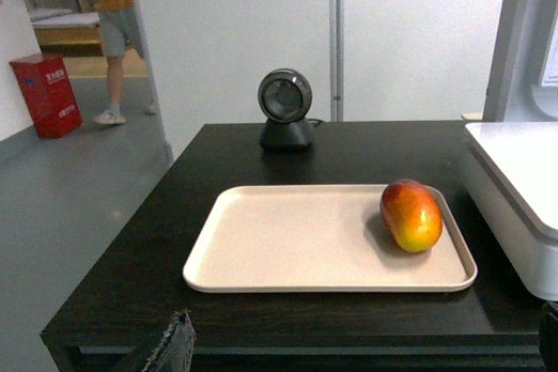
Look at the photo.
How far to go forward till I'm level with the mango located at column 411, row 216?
32.0cm
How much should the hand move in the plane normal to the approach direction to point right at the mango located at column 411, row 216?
8.3cm right, 15.9cm down
